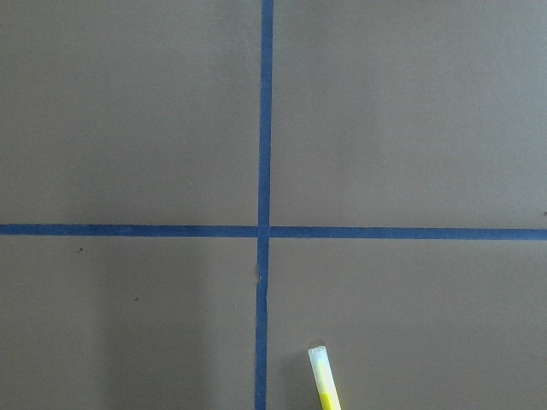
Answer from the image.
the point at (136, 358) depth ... 34.3 cm
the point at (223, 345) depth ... 34.6 cm
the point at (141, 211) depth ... 34.6 cm
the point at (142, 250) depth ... 34.5 cm
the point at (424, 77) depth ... 35.9 cm
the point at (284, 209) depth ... 35.1 cm
